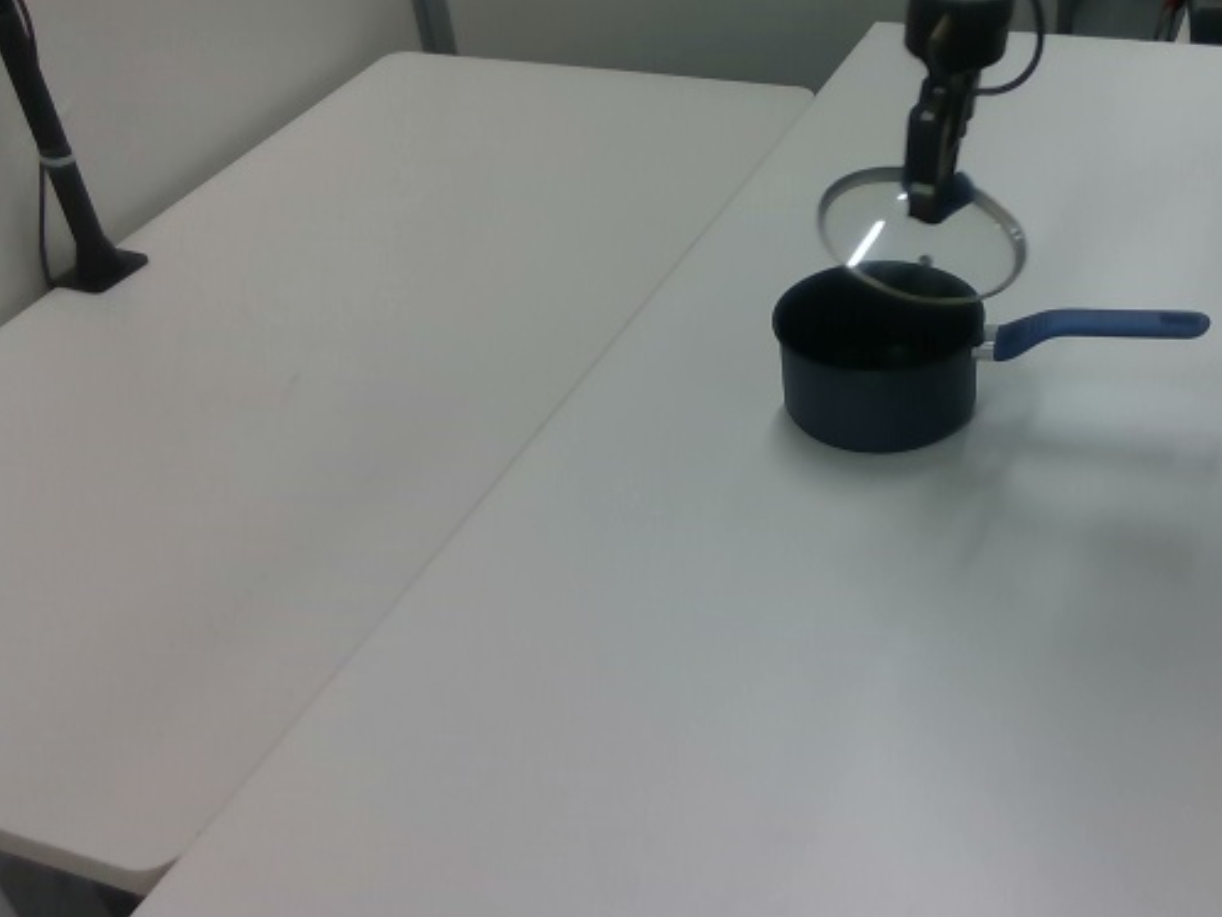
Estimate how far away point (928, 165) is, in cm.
109.1
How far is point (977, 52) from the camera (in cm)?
104.7
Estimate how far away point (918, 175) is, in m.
1.088
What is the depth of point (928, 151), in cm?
106.7
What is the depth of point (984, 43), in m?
1.044
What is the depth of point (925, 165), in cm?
109.0
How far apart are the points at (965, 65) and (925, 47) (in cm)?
3.0
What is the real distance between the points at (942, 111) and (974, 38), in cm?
5.9
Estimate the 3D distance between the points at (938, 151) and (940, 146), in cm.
0.4
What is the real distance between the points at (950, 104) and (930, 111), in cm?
2.2
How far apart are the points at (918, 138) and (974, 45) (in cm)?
7.5
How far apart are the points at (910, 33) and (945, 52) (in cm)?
3.2
